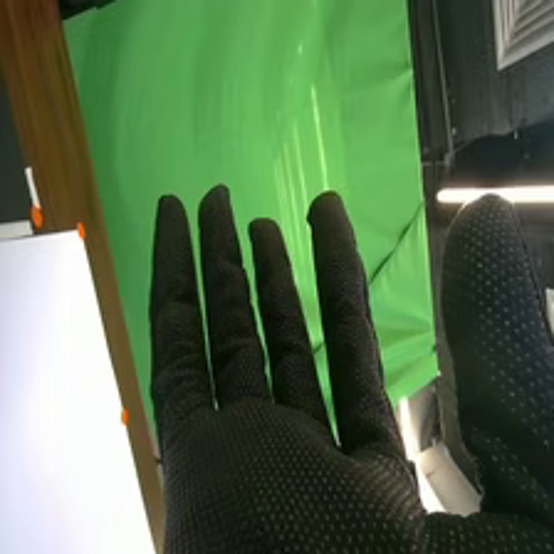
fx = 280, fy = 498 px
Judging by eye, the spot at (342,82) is 4.3 ft from the camera.
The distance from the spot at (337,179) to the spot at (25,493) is 4.3 ft.
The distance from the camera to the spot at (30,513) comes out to 0.8 ft.
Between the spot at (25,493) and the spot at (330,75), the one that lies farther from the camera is the spot at (330,75).
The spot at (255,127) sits 4.3 ft from the camera.
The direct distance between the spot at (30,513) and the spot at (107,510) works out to 0.3 ft.
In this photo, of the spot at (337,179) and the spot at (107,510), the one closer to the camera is the spot at (107,510).
